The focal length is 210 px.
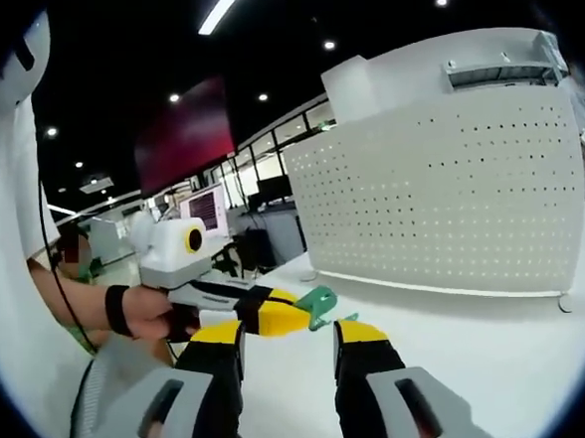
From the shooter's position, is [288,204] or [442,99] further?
[288,204]

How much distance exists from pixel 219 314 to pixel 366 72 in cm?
307.2

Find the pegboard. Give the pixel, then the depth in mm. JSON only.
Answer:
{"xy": [455, 197], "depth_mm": 284}

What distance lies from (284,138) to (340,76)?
2.294m

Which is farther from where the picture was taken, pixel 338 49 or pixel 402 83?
pixel 338 49

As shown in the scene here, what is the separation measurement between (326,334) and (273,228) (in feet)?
7.594

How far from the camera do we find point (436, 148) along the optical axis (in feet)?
0.935

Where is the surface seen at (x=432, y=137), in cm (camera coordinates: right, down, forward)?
(24.0, -14.1, 28.3)

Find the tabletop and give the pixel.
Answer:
(504,347)

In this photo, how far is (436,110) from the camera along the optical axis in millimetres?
259

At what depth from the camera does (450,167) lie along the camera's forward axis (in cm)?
27.6

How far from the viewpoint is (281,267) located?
728 millimetres

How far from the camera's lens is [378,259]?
44.5 centimetres

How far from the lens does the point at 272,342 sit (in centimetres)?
35.7

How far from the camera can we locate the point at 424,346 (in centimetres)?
23.4

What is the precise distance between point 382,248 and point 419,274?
102 mm

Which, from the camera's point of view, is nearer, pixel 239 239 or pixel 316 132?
pixel 239 239

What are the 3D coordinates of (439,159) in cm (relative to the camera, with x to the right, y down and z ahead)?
(25.2, -10.4, 28.7)

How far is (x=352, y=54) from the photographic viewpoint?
89.65 inches
